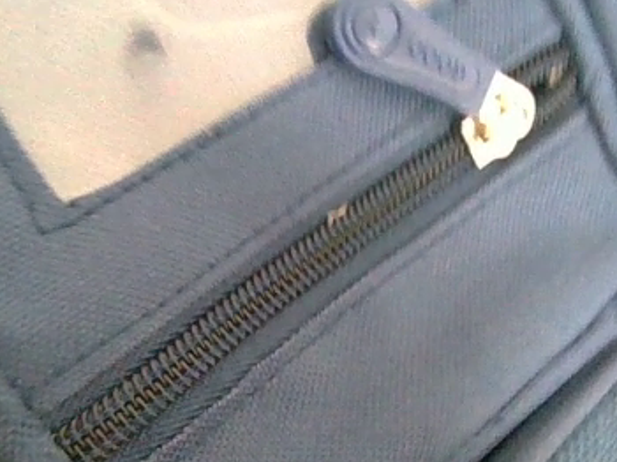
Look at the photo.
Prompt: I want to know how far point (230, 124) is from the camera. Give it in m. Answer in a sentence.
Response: Point (230, 124) appears at a camera distance of 0.112 metres.

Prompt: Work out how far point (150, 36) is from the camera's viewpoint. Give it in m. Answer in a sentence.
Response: The camera is separated from point (150, 36) by 0.108 metres.

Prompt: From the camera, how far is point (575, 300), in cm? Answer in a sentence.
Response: Seen from the camera, point (575, 300) lies at a depth of 14.7 centimetres.

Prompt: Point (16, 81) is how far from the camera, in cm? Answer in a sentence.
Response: Looking through the camera, point (16, 81) is about 9.7 centimetres away.

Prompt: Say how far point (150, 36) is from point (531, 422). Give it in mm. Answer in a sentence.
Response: Between point (150, 36) and point (531, 422), the distance is 100 millimetres.

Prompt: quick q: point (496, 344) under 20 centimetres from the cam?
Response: yes

